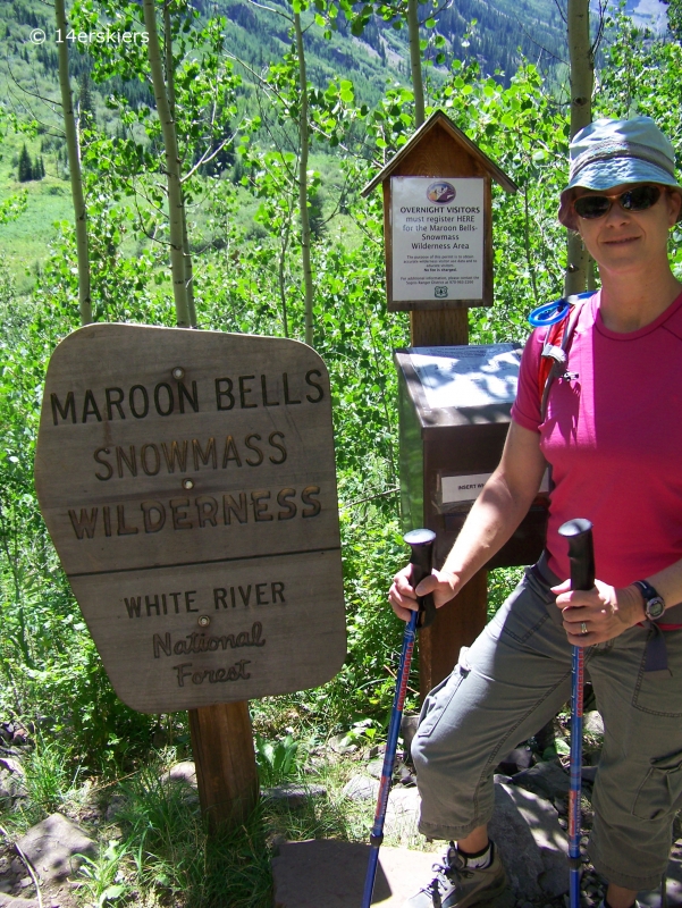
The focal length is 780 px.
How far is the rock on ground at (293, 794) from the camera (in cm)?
284.6
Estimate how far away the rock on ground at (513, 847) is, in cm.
256.5
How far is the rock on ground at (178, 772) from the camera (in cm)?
314.5
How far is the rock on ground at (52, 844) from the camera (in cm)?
269.1
